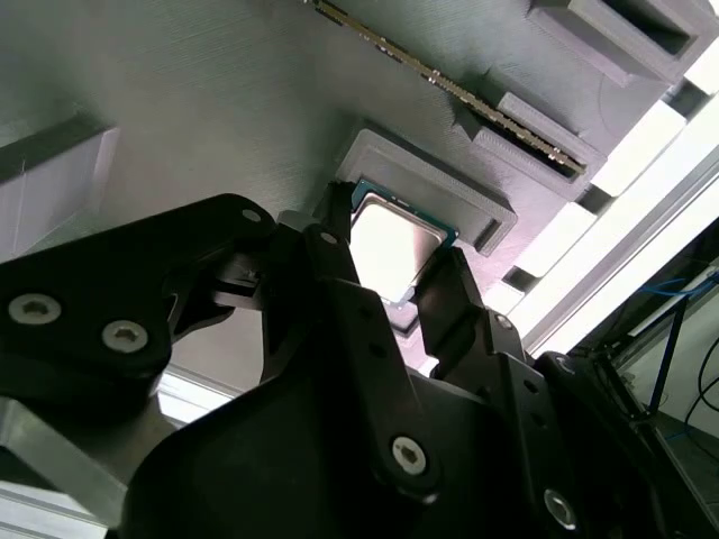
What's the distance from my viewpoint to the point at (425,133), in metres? 0.139 m
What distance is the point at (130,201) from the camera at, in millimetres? 155 mm
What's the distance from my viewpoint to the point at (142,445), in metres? 0.063 m
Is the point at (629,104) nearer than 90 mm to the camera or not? no
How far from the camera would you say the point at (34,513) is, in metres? 0.282 m
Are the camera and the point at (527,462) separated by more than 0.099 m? no
